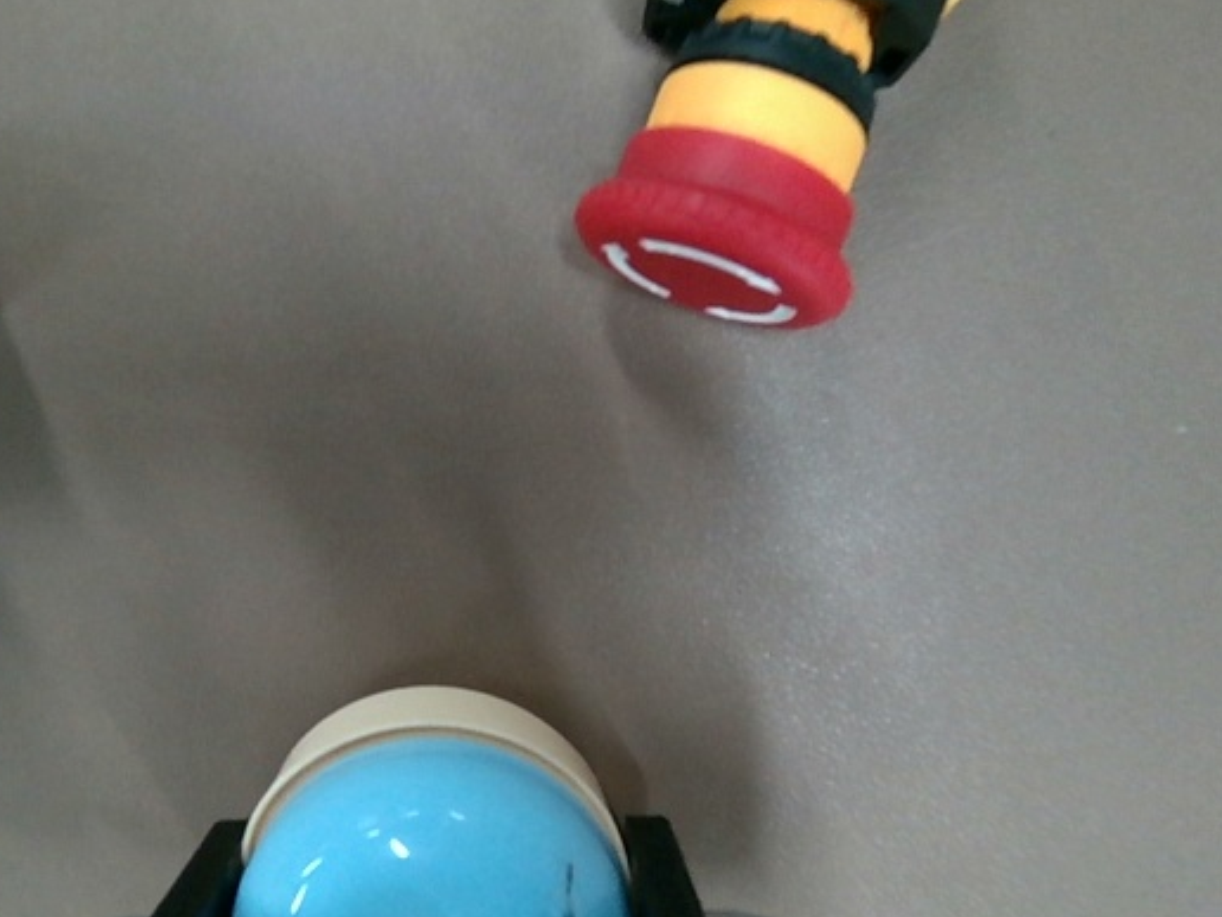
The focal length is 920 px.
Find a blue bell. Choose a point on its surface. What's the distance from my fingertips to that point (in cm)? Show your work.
Where the fingertips would meet: pixel (440, 856), depth: about 16.4 cm
Blue bell: pixel (434, 887), depth: about 11.9 cm
Ahead = object depth - fingertip depth = 11.9 - 16.4 = -4.5 cm
Right of the fingertips: about 0.2 cm
Down from the fingertips: about -1.2 cm
Straight-line distance = sqrt(ahead^2 + right^2 + down^2) = sqrt((-4.5)^2 + 0.2^2 + (-1.2)^2) = 4.7 cm
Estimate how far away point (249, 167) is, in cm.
14.6
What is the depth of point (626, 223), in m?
0.116
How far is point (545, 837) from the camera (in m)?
0.126
